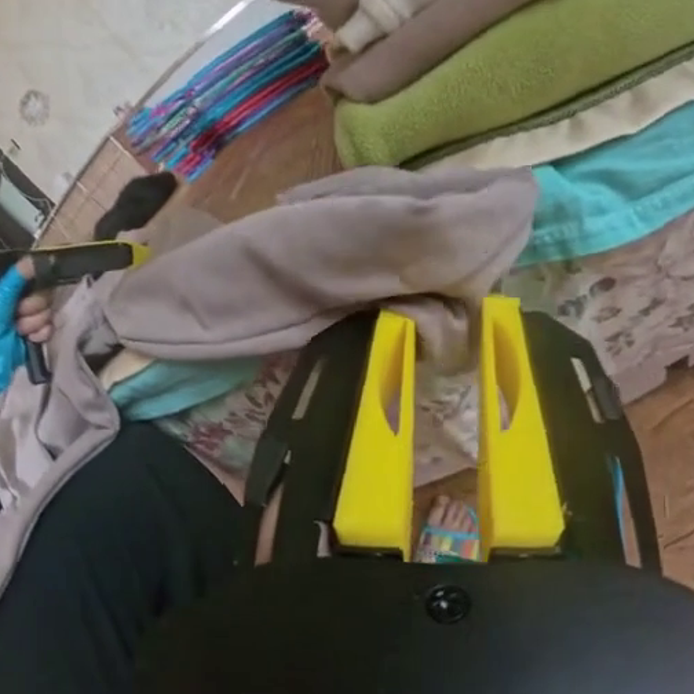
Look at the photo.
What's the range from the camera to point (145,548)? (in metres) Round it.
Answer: roughly 0.41 m
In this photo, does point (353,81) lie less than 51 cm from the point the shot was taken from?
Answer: yes
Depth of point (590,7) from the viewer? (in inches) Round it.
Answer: roughly 8 in
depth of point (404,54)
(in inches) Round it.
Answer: roughly 10 in
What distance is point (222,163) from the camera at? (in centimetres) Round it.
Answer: roughly 91 cm
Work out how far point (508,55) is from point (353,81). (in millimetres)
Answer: roughly 136 mm
